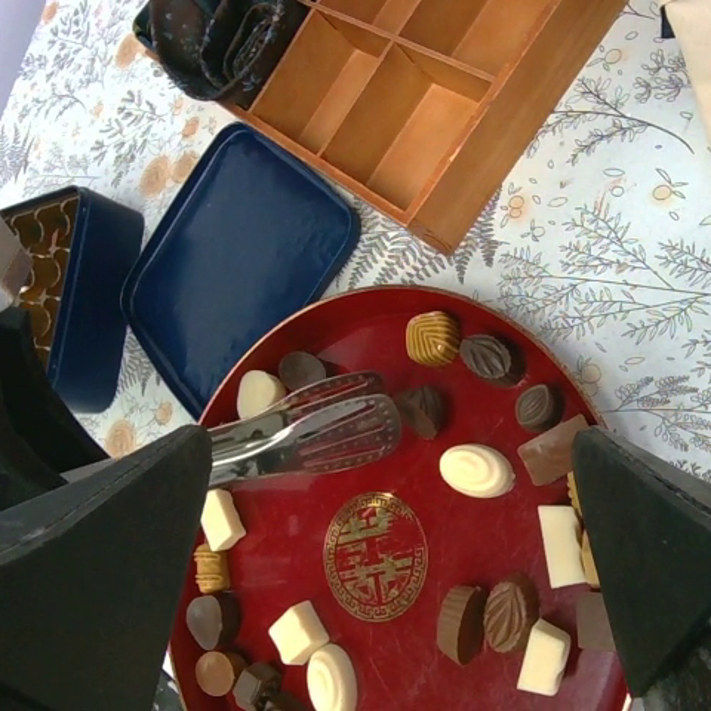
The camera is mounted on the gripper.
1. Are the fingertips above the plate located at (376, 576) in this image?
yes
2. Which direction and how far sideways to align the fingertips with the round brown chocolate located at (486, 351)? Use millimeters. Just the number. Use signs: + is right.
+48
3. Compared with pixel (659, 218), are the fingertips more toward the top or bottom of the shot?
bottom
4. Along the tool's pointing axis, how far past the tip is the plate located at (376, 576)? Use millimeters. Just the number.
54
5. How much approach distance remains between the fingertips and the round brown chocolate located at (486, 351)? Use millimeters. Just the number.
135
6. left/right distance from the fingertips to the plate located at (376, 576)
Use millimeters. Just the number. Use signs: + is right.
-9
